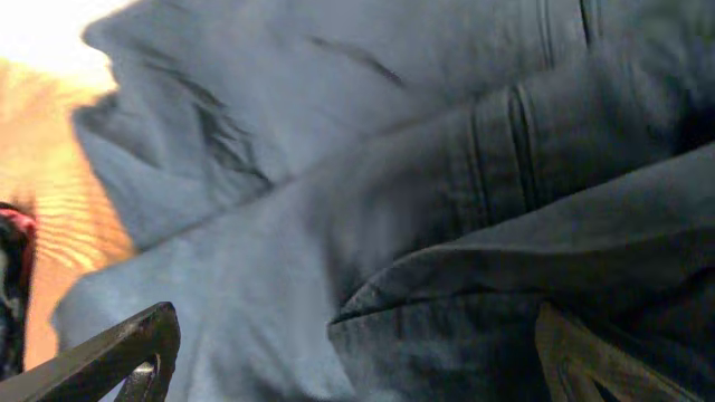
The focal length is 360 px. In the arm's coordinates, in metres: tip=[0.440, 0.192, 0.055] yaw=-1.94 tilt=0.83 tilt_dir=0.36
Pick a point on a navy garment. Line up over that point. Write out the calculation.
Navy garment: at (326, 135)
Spot straight below the gripper: (445, 306)
Gap right in the image ≈ -0.058 m
Gap up in the image ≈ 0.081 m
Image right, in the arm's axes = (cos(yaw), sin(yaw)) = (cos(-1.94), sin(-1.94)) = (-0.361, -0.933)
Image up, in the arm's axes = (-sin(yaw), cos(yaw)) = (0.933, -0.361)
Move = gap right · image right + gap up · image up = -0.058 · (-0.361, -0.933) + 0.081 · (0.933, -0.361) = (0.097, 0.025) m
New position = tip + move = (0.440, 0.192) + (0.097, 0.025) = (0.537, 0.217) m
Distance to move = √(0.097² + 0.025²) = 0.100 m
Lined up before the move (within 0.02 m)? 0.100 ≥ 0.02, so no
